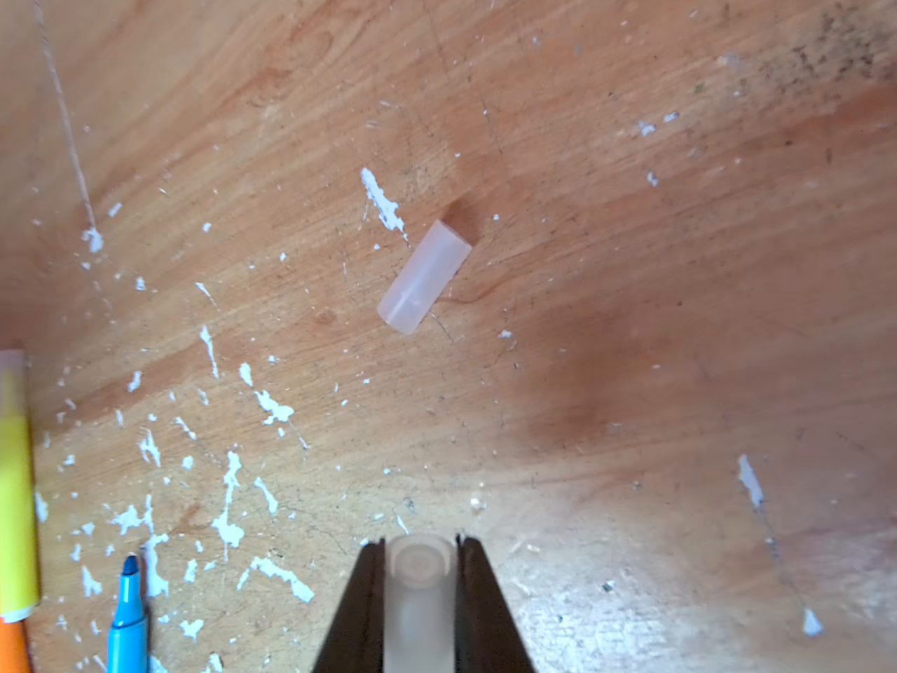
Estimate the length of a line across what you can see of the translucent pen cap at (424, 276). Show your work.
Real size ≈ 3.7 cm
Opposite edges: (391, 325), (455, 232)
Size in the image = √((455 - 391)² + (325 - 232)²) = 113 px
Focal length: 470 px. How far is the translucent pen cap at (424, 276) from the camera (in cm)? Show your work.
Distance from the camera = focal length × real size / size in the image = 470 × 3.7 / 113 = 15.4 cm
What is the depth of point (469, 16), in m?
0.168
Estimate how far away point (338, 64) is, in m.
0.191
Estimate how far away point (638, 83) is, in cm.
14.3
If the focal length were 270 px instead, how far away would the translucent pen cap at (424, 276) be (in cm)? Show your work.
Distance from the camera = focal length × real size / size in the image = 270 × 3.7 / 113 = 8.8 cm
